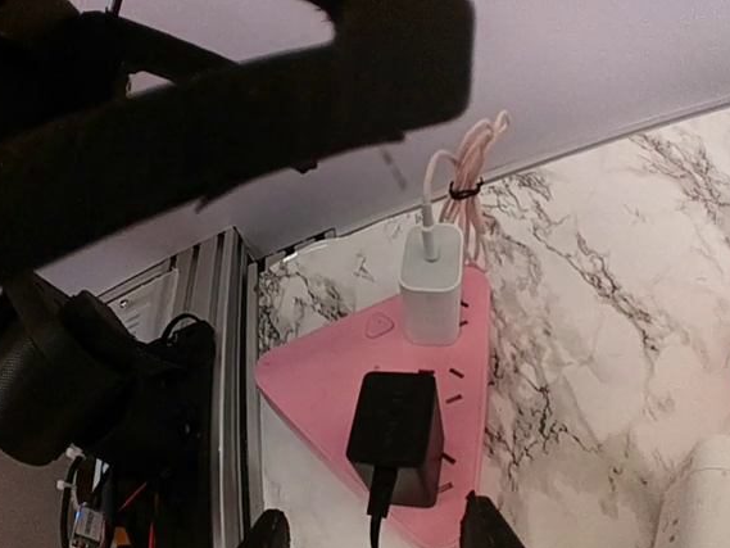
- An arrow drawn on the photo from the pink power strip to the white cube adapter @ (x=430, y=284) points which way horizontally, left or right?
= right
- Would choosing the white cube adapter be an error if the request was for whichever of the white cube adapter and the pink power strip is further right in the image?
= no
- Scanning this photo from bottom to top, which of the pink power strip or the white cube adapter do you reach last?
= the white cube adapter
